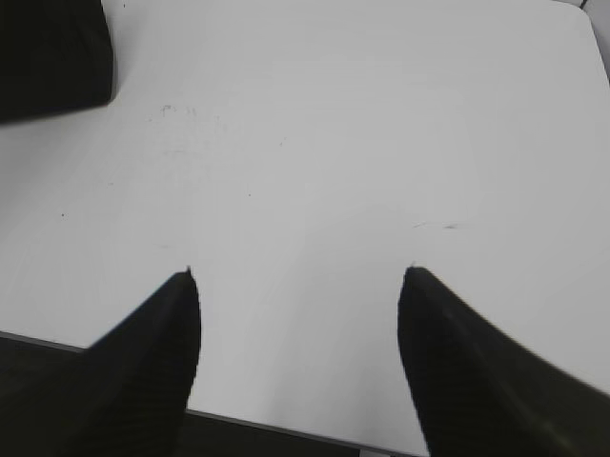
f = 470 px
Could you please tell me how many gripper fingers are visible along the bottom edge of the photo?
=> Two
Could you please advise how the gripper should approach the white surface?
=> Slowly and gently, to avoid scratching it
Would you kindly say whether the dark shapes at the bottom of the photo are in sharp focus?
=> No, they look blurry
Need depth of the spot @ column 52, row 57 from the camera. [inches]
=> 16.0
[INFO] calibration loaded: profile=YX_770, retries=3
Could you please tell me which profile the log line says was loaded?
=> YX_770
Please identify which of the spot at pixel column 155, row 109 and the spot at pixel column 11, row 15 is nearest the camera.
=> spot at pixel column 11, row 15
